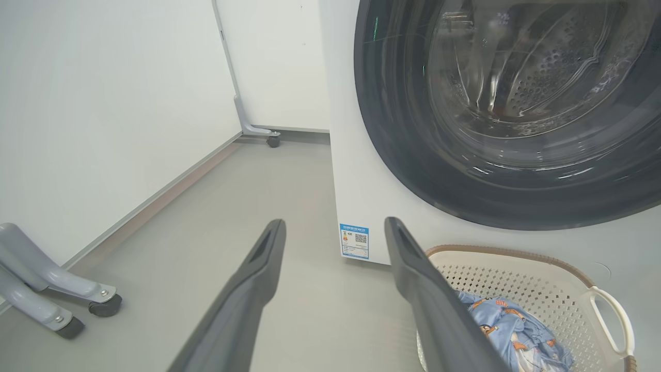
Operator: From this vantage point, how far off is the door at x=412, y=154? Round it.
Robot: 36 cm
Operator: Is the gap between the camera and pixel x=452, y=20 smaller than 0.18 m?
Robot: no
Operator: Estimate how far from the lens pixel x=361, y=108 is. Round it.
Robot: 34 cm
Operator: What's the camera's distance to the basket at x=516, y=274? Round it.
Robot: 41 cm
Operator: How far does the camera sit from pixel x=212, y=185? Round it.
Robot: 84 cm
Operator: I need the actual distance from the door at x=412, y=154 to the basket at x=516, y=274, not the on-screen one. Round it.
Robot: 28 cm
